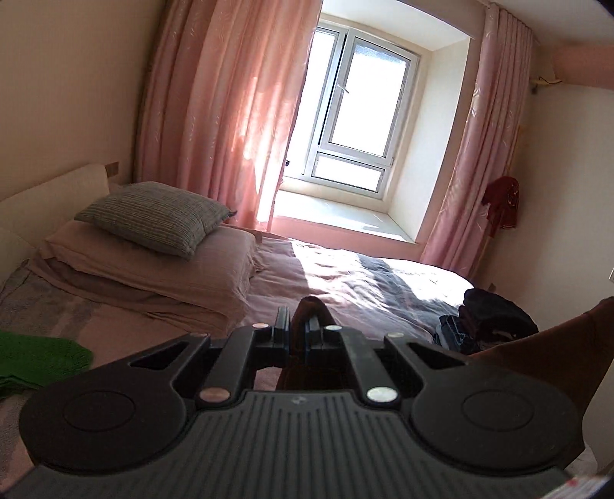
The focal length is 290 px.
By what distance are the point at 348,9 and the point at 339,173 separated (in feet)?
5.243

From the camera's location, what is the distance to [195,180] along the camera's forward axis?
173.8 cm

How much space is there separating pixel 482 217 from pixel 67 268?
2.480 m

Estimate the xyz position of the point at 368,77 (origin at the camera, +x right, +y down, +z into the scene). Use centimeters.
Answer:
(65.1, -157.7, 231.1)

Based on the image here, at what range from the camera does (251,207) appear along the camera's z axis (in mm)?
1865

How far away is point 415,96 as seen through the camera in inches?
94.35

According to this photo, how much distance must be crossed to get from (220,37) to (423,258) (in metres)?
2.147

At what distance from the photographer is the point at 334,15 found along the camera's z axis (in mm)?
2004

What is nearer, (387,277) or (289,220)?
(387,277)

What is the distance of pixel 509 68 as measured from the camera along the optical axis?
1.494 metres

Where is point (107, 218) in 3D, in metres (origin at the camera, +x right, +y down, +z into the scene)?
(-0.553, -0.075, 0.691)

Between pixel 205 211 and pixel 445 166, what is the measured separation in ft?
5.917

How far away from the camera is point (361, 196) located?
271.9cm

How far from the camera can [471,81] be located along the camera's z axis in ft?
5.497

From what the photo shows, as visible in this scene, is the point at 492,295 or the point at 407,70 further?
the point at 407,70

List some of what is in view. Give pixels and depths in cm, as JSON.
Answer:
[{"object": "stacked pillows", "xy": [154, 230], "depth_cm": 70.3}, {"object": "bed", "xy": [315, 284], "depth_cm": 112.6}]

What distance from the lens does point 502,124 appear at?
5.471ft

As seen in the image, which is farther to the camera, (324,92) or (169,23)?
(324,92)
